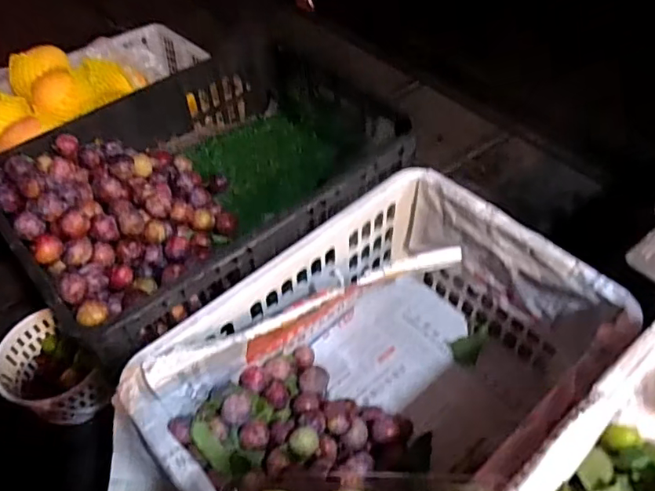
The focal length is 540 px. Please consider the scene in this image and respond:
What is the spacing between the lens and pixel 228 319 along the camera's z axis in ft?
1.968

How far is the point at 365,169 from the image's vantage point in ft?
2.233

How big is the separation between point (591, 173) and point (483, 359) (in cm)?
78.6

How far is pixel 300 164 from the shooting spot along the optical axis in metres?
0.867

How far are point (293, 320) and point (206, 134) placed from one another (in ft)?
1.438

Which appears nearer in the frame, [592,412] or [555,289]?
[592,412]

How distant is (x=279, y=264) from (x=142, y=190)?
0.227m

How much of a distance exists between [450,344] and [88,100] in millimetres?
710

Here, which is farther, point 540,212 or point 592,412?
point 540,212

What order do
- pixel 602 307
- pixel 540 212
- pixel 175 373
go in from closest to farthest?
1. pixel 175 373
2. pixel 602 307
3. pixel 540 212

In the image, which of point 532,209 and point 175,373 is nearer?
point 175,373

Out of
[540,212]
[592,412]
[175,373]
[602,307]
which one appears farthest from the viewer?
[540,212]

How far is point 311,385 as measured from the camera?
688 mm

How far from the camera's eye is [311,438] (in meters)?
0.596

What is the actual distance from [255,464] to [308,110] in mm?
531

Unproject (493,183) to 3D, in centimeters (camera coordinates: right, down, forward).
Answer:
(39.2, -14.6, 130.1)

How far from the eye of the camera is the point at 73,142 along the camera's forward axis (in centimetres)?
71.3

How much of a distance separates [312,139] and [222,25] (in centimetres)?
125.5

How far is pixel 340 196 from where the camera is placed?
2.186 ft

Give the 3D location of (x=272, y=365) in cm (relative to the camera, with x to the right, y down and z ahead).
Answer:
(-7.1, 15.5, 70.1)

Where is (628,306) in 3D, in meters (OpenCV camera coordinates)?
(0.313, 0.063, 0.576)

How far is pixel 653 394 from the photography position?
625 mm

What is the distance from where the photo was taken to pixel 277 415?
2.202 ft
